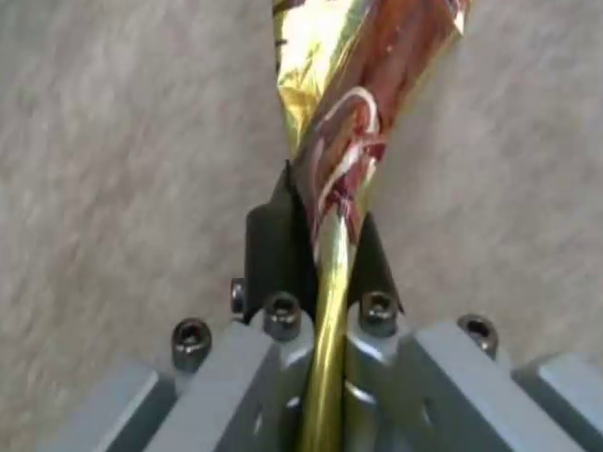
Input: I'm wondering how far the shiny gold foil wrapper at pixel <359, 3> is from the spot at pixel <221, 263>. No need to be exact. Reply in plain English.
Output: The actual distance between the spot at pixel <221, 263> and the shiny gold foil wrapper at pixel <359, 3> is close to 3 inches.
Input: What's the distance to the spot at pixel <48, 10> from the camera position? No need to be exact. Reply in plain English.
Output: The distance from the camera to the spot at pixel <48, 10> is 7 inches.
Input: Estimate depth: the spot at pixel <410, 279>. No need to be exact. Reply in plain English.
Output: The range from the camera to the spot at pixel <410, 279> is 6 inches.
Input: How far from the camera would you say the shiny gold foil wrapper at pixel <359, 3> is? No need to be exact. Reply in plain English.
Output: The shiny gold foil wrapper at pixel <359, 3> lies at roughly 5 inches from the camera.
Input: Please tell me whether the spot at pixel <48, 382> or the spot at pixel <585, 150> is farther from the camera. Reply in plain English.
Output: Looking at the spot at pixel <48, 382> and the spot at pixel <585, 150>, the one further back is the spot at pixel <585, 150>.
